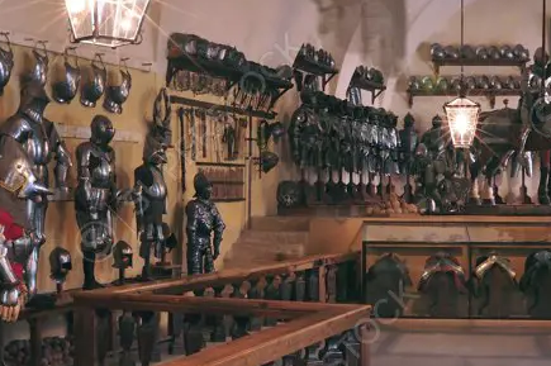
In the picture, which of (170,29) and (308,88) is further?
(308,88)

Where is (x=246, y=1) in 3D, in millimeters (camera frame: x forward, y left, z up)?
(10699, 300, 1878)

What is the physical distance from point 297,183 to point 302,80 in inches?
49.6

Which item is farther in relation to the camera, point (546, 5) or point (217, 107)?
point (546, 5)

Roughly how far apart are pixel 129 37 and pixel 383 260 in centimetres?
614

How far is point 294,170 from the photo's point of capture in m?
12.8

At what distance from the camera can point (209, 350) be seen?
4078 millimetres

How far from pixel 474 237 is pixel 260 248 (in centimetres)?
225

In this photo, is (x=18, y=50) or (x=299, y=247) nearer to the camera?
(x=18, y=50)

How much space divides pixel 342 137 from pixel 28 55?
20.9 feet

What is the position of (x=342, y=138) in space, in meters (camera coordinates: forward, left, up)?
(13.28, -0.87, 0.57)

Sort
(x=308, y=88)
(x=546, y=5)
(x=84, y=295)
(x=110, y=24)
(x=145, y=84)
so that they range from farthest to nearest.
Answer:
1. (x=546, y=5)
2. (x=308, y=88)
3. (x=145, y=84)
4. (x=84, y=295)
5. (x=110, y=24)

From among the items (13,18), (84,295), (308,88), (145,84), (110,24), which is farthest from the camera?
(308,88)

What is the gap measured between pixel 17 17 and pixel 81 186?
1.31 metres

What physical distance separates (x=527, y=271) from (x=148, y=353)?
5.24 metres

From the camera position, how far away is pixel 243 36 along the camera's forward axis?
434 inches

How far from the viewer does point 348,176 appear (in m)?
13.5

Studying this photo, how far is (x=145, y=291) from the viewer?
6.22 meters

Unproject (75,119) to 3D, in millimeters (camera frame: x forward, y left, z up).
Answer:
(8130, 1566, 497)

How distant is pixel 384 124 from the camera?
48.5 feet

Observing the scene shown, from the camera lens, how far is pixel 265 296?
7.72 m

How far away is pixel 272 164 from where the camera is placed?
11872mm

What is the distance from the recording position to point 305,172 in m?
12.7
